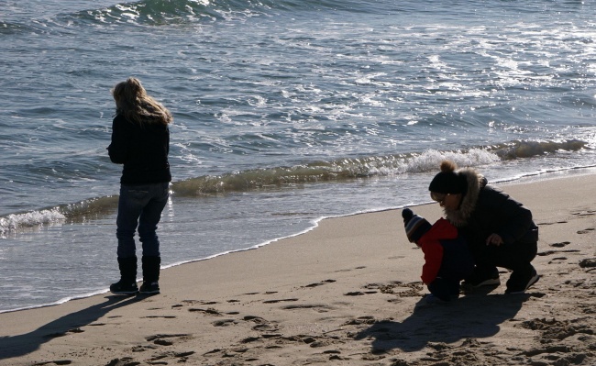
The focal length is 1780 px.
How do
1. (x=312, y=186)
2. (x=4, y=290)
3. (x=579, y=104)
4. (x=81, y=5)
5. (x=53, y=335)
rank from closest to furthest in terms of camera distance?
1. (x=53, y=335)
2. (x=4, y=290)
3. (x=312, y=186)
4. (x=579, y=104)
5. (x=81, y=5)

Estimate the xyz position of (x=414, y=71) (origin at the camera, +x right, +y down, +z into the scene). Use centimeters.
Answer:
(226, -216, 3434)

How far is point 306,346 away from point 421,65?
27220 mm

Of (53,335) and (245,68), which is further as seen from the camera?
(245,68)

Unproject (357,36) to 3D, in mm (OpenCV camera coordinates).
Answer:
(1397, -3466, 42031)

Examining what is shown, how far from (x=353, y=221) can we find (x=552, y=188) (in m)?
3.27

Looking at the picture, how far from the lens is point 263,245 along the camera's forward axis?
1420 centimetres

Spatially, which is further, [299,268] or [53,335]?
[299,268]

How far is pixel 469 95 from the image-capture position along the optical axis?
30.4 m

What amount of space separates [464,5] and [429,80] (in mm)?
23208

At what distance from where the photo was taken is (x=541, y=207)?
16.0 metres

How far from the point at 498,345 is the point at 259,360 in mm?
1110

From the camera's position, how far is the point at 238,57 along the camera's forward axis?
35562 mm

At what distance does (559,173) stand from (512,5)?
120ft

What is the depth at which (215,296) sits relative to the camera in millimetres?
10961

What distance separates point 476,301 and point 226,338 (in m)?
1.58

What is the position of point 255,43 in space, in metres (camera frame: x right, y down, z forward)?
(-0.93, -3.06, 39.00)

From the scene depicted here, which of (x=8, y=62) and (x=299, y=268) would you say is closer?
(x=299, y=268)

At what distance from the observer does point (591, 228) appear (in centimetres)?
1316

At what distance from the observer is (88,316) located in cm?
1040

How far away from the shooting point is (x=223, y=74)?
32.3 metres

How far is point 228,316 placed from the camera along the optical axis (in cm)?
980

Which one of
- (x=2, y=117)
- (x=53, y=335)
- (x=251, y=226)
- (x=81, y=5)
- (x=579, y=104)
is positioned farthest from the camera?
(x=81, y=5)
